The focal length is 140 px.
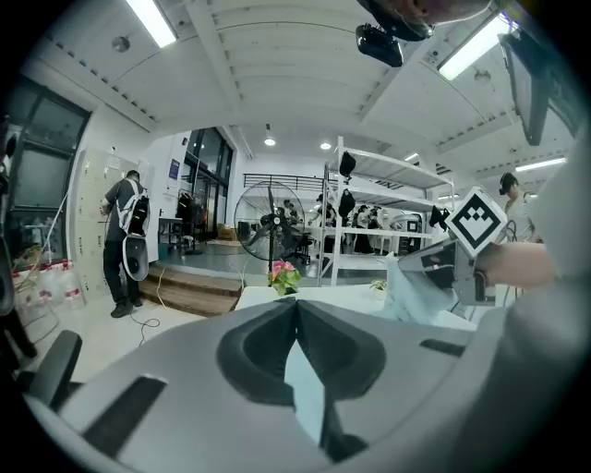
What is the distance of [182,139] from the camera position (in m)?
2.475

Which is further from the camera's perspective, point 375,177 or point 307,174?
point 307,174

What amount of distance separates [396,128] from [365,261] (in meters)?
2.424

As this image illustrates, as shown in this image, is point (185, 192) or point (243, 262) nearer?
point (243, 262)

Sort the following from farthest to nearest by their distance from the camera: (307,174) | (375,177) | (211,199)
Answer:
(307,174), (211,199), (375,177)

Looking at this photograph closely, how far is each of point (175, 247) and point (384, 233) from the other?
13.629 feet

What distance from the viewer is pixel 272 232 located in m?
1.401

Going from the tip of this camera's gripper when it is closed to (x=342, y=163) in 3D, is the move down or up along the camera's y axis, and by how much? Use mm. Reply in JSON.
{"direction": "up", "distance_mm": 741}

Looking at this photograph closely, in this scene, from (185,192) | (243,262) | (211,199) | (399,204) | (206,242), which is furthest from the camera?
(211,199)

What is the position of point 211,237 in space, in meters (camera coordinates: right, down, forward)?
(-3.205, 0.166, 4.926)

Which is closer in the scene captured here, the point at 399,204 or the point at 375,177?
the point at 399,204

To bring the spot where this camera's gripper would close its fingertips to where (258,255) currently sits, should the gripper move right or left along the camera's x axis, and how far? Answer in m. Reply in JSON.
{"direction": "left", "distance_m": 0.356}

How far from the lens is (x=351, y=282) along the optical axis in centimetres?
196.4

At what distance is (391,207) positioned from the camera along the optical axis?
6.446 ft

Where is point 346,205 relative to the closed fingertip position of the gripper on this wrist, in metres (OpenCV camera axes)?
(0.475, -0.316, 1.137)

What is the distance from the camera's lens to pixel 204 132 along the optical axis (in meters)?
3.655

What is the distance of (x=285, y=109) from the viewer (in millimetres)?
1699

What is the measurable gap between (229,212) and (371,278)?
241.28 inches

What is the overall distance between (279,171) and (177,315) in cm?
717.6

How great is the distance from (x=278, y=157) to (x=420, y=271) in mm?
7914

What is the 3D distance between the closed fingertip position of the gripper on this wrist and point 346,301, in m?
0.441

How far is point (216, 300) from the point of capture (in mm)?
1411

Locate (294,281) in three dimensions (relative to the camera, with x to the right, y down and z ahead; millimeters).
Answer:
(-3, 134, 379)

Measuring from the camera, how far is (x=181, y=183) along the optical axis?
3076mm

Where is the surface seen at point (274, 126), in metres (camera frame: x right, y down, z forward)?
(-0.803, -4.259, 4.697)

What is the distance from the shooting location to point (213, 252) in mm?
2966

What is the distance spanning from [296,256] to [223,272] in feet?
5.108
